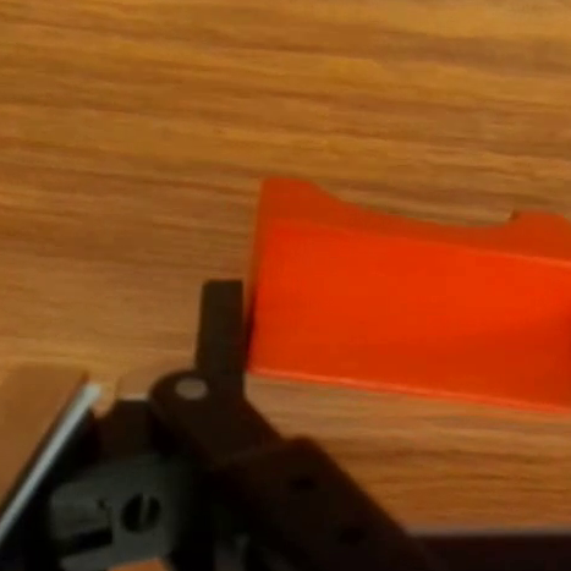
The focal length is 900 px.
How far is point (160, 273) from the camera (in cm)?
23.6
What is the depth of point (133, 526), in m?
0.116
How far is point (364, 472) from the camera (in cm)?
25.7
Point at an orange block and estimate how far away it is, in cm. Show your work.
Pixel: (402, 305)
Edge pixels: (417, 393), (439, 223)
Apparent span = sqrt((439 - 417)^2 + (393 - 223)^2) = 171 px
Physical span: about 2.9 cm
Distance = focal length * physical span / apparent span = 900 * 2.9 / 171 = 15.3 cm
